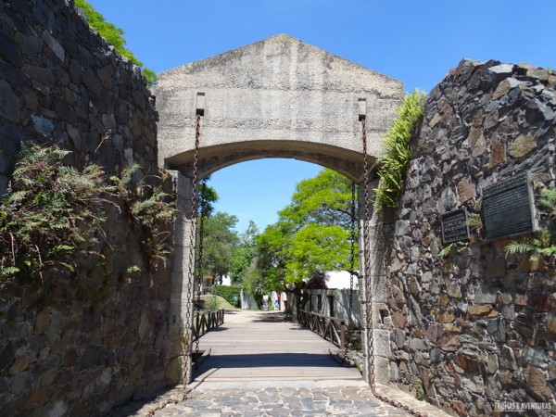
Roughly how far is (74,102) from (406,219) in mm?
3733

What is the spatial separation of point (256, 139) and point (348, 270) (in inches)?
285

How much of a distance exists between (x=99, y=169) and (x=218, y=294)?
31.8 metres

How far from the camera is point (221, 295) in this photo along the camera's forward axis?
34.9m

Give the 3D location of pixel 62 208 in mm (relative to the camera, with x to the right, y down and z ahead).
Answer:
(-1442, -3, 2912)

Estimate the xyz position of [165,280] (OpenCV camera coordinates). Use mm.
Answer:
(-1408, 898, 5441)

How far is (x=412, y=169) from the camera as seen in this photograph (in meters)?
5.07

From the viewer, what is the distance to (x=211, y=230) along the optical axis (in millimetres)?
28047

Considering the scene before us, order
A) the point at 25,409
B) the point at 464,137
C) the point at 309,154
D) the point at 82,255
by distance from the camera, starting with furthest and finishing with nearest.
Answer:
the point at 309,154 → the point at 464,137 → the point at 82,255 → the point at 25,409

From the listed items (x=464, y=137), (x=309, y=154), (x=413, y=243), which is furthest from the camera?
(x=309, y=154)

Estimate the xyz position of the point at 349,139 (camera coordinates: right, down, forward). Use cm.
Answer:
(96, -92, 579)

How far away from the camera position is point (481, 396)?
3.65 metres

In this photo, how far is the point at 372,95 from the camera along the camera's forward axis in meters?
5.94

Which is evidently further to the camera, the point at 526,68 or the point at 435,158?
the point at 435,158

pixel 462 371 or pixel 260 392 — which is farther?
pixel 260 392

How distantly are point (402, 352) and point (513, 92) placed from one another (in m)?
3.17

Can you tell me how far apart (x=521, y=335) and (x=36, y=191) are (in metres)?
3.50

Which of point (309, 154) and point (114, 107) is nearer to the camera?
point (114, 107)

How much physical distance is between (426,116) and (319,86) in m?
1.65

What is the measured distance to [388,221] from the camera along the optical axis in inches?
225

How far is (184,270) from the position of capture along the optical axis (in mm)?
5746

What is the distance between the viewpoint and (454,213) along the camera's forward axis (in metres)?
4.09

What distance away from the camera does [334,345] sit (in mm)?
9328
